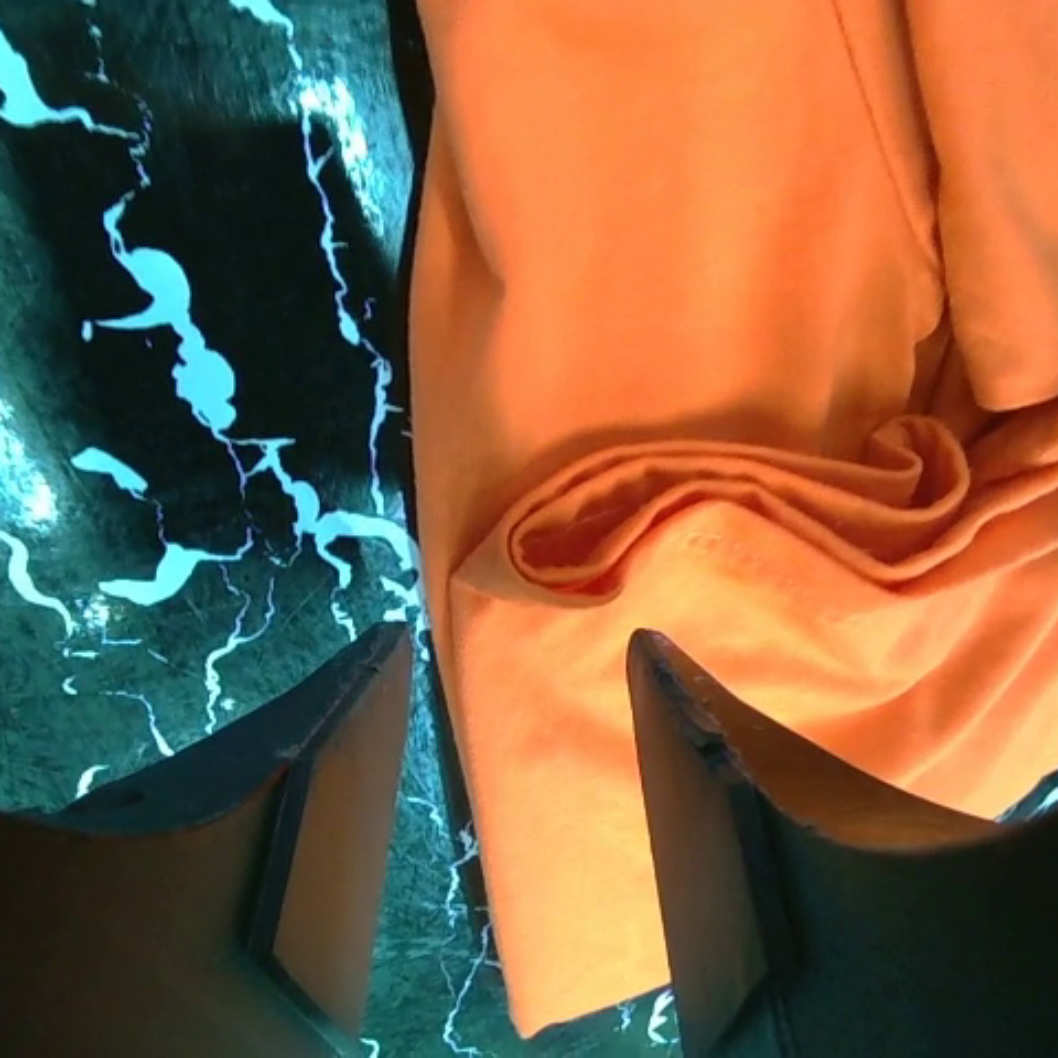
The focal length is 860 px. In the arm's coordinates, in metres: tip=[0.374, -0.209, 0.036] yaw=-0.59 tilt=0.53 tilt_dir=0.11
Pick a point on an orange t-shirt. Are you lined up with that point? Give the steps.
Orange t-shirt: at (803, 386)
Going straight down, the gripper lands at: (492, 610)
Gap right in the image ~ 0.061 m
Gap up in the image ~ 0.036 m
Image right, in the arm's axes = (cos(yaw), sin(yaw)) = (cos(-0.59), sin(-0.59)) = (0.831, -0.556)
Image up, in the arm's axes = (-sin(yaw), cos(yaw)) = (0.556, 0.831)
Move = gap right * image right + gap up * image up = 0.061 * (0.831, -0.556) + 0.036 * (0.556, 0.831) = (0.071, -0.004) m
New position = tip + move = (0.374, -0.209) + (0.071, -0.004) = (0.445, -0.213) m
Length of the move = sqrt(0.071**2 + (-0.004)**2) = 0.071 m
Lined up (within 0.02 m)? 0.071 >= 0.02, so no
